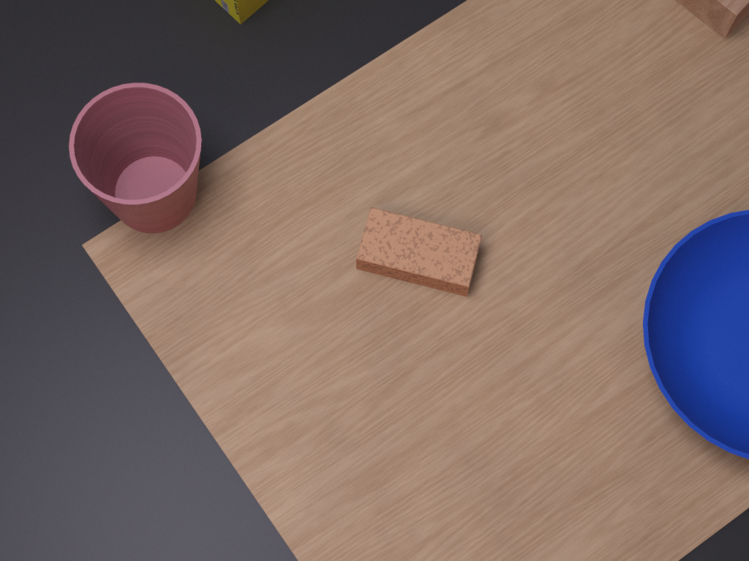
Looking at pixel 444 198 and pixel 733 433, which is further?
pixel 444 198

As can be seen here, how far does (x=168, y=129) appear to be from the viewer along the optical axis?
36.21 inches

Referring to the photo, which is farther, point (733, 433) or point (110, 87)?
point (110, 87)

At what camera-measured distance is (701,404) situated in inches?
35.47

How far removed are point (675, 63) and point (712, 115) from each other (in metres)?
0.045

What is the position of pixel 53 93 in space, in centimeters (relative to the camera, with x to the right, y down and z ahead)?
(-21.7, -12.7, 97.5)

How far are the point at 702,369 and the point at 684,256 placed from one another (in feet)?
0.240

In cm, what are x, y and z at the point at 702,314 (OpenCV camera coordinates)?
(21.2, 2.2, 92.8)

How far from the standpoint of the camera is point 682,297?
0.921m

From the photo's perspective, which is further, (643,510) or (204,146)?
(204,146)

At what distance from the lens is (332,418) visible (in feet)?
2.978

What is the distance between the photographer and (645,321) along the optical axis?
890 millimetres

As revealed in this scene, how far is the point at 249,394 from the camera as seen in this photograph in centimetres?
91.2

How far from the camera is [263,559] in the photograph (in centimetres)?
88.3

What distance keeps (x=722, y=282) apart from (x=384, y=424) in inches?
9.37

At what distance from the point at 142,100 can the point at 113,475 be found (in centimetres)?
23.5

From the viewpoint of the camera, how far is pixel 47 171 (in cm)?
95.8
